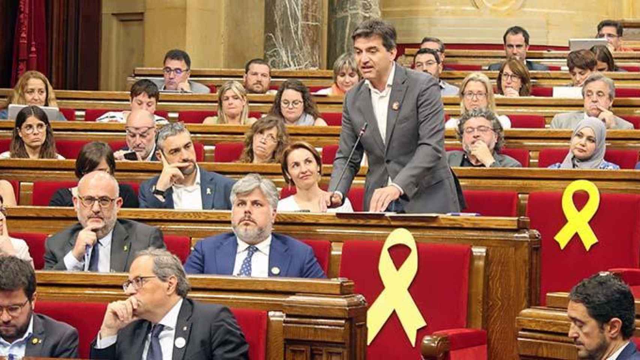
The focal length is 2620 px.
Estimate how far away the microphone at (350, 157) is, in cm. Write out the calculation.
Opposite edges: (365, 122), (340, 202)
True span parallel to the image plane: about 30.8 cm
Span in pixels = sqrt((365 - 340)^2 + (202 - 122)^2) = 84 px
Distance = focal length * true span / span in pixels = 2620 * 30.8 / 84 = 960.7 cm
